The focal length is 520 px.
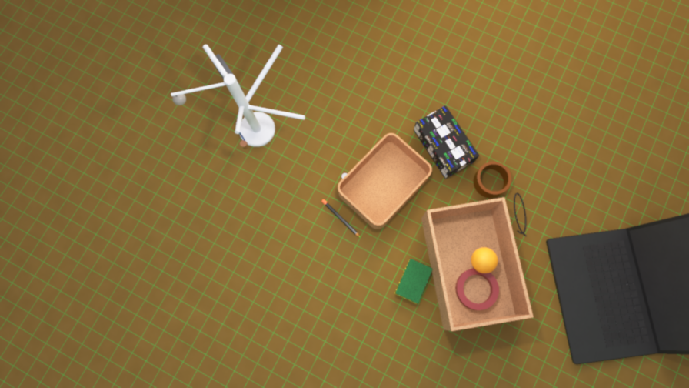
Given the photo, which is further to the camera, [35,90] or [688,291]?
[35,90]

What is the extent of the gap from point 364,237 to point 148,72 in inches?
32.00

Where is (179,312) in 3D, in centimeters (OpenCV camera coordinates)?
(-44.2, 31.7, 138.5)

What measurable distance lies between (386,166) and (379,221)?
158mm

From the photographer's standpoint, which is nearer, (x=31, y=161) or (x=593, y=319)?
(x=593, y=319)

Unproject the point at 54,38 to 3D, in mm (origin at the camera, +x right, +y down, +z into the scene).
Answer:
(-886, -474, 1579)

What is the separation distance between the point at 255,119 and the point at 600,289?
1.023 meters

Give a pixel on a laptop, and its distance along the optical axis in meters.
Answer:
[624, 290], 1.354 meters

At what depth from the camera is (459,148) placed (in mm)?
1398

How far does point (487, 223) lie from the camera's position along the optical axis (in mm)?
1413

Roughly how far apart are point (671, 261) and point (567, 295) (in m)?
0.255

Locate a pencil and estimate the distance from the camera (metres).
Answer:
[341,218], 1.421 metres

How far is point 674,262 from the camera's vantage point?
126.4 centimetres

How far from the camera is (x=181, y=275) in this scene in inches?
55.38

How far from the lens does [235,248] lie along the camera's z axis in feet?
4.657

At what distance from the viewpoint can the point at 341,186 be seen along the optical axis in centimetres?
142.5

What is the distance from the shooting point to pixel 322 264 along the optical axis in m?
1.403

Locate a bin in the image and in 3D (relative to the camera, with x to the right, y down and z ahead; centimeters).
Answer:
(384, 180), at (11.1, -3.8, 144.8)

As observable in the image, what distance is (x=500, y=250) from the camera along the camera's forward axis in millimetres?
1390

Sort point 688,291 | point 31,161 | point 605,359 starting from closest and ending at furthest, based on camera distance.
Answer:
point 688,291
point 605,359
point 31,161
